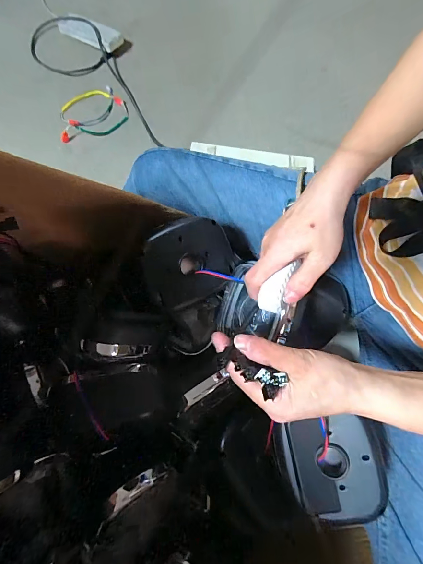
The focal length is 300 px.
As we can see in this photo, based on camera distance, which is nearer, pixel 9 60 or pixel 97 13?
pixel 9 60

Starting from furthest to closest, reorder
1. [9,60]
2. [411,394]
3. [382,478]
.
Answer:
[9,60] → [382,478] → [411,394]

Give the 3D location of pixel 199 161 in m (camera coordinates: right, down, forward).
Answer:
(-0.016, -0.165, 0.399)

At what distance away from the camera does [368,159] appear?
0.845ft

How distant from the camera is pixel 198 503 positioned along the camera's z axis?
1.241 feet

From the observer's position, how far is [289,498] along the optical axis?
0.37m

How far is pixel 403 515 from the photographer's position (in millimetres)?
332

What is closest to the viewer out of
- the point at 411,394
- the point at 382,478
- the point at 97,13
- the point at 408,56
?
the point at 411,394

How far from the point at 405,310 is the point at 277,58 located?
3.425ft

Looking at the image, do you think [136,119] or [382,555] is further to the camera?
[136,119]

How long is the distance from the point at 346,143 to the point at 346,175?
36mm

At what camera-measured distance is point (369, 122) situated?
262mm

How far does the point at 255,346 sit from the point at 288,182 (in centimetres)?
25.5

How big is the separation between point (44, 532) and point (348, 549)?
1.055 ft

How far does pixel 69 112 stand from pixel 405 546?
108.8 centimetres

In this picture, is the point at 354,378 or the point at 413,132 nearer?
the point at 354,378

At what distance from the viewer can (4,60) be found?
0.83 meters

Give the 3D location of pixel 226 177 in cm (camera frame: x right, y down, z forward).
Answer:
(2.0, -14.0, 39.2)

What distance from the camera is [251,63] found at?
92.5 centimetres

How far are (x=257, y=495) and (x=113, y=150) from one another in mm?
875

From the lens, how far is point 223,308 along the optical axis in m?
0.39

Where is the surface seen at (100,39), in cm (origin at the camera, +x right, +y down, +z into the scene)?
(-32.4, -71.6, 83.8)

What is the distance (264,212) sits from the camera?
15.64 inches
